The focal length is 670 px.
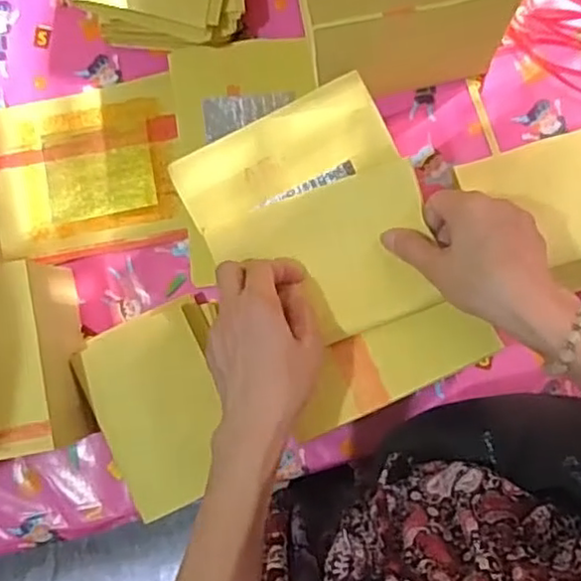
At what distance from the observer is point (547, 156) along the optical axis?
559 mm

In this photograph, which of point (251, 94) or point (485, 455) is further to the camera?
point (251, 94)

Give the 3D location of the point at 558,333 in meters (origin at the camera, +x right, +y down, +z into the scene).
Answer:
(0.154, 0.025, 0.380)

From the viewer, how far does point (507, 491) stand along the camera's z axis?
0.443 m

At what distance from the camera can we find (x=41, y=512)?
24.87 inches

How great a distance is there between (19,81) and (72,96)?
5.8 centimetres

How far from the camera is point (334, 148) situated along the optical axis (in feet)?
1.632

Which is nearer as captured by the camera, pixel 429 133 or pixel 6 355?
pixel 6 355

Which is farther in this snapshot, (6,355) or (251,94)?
(251,94)

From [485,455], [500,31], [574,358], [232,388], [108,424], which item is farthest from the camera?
[108,424]

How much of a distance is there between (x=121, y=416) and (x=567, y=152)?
1.455ft

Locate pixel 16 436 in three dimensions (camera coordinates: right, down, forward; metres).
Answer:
(-0.223, 0.120, 0.549)

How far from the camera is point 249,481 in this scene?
1.288 ft

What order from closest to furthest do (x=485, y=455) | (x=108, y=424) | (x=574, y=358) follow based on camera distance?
(x=574, y=358), (x=485, y=455), (x=108, y=424)

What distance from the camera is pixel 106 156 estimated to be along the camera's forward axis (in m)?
0.652

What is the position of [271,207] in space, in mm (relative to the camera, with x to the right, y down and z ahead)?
(-14, -62, 503)

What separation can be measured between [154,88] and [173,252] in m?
0.159

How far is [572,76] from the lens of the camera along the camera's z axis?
2.019 ft

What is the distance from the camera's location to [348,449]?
61.4cm

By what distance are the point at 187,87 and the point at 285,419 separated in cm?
36.3

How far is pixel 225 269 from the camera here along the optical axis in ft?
1.551

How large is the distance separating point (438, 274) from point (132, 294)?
31.9 cm

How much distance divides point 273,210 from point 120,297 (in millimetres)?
214
